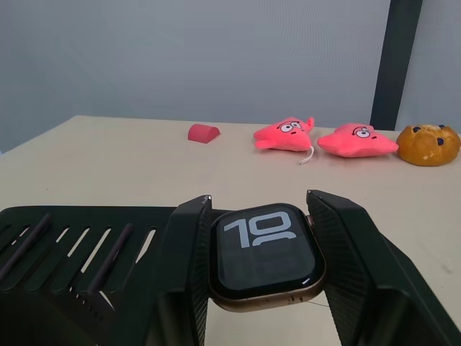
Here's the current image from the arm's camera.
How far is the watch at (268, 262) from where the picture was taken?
7.9 centimeters

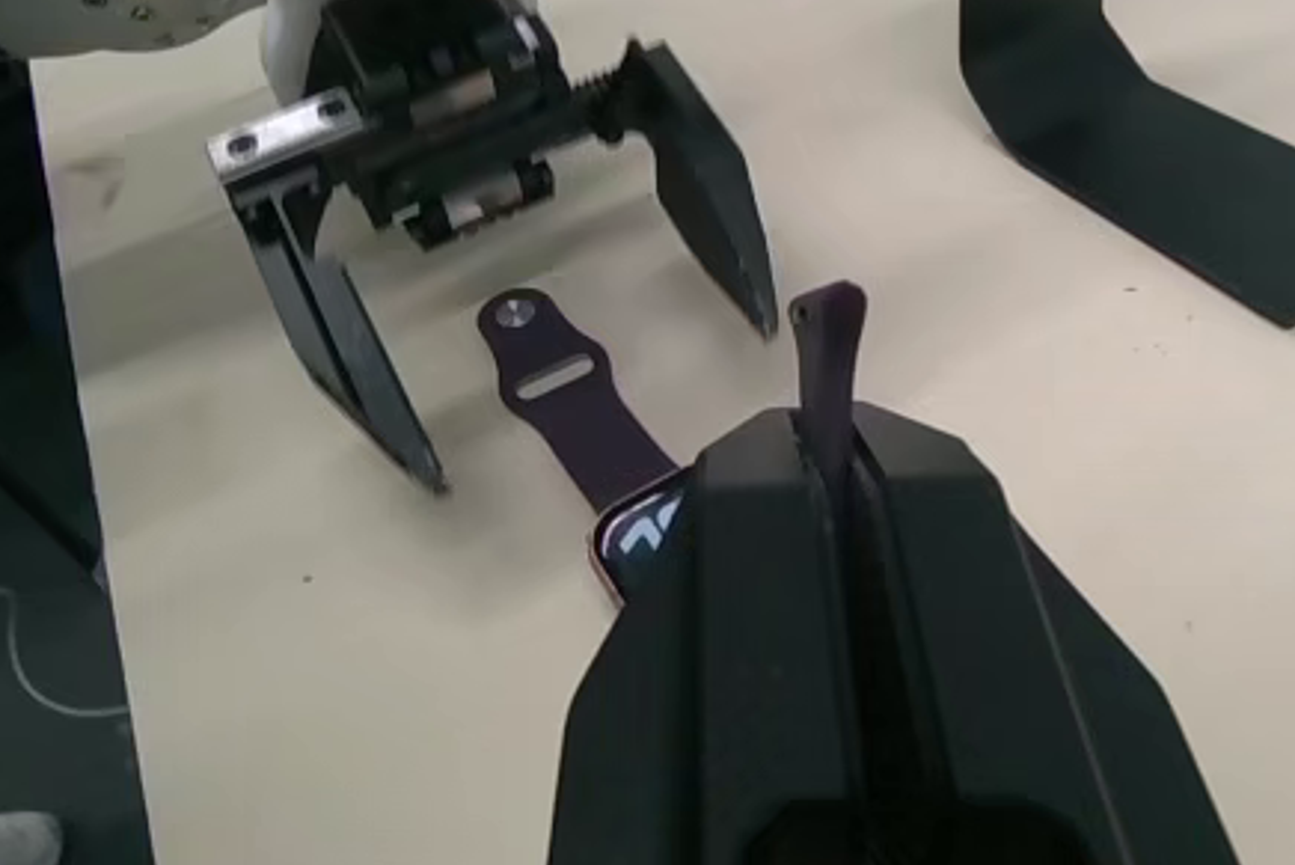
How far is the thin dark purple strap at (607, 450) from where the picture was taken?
25.3 centimeters

